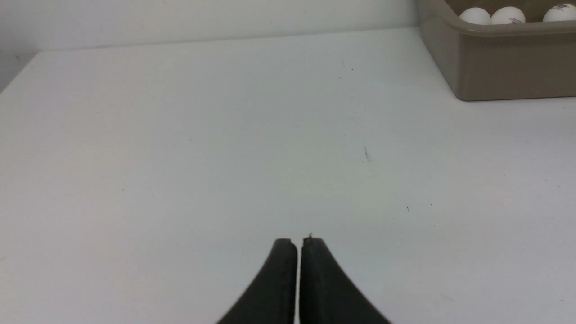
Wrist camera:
Between the point at (332, 294) and the point at (80, 186), which is further from where the shot was taken?
=> The point at (80, 186)
in the picture how much farther away the point at (217, 98) is than the point at (366, 140)
=> 6.3 centimetres
Is the point at (242, 169) more than 50 centimetres from where the picture was taken? Write 1 for yes and 0 for no.
=> 0
If you measured straight from the point at (6, 275) to the point at (217, 98) with a ruler, what would you get?
=> 24.8 centimetres
Give the 3D distance separating the point at (366, 140) and the point at (379, 221).
=> 9.7 centimetres
What's the distance from my viewpoint to the point at (379, 221)?
=> 30.4 centimetres
Along the viewing direction, how far away is the point at (6, 275)?
=> 27.9 centimetres
